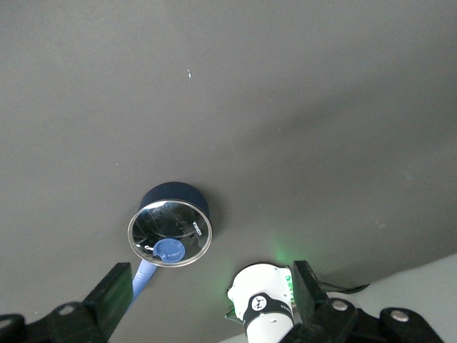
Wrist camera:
the dark blue pot at (172,225) forward separation from the gripper tips along the approach axis (metres): 0.390
fingertip-to-dark blue pot at (172,225) lateral offset (metres): left 0.108
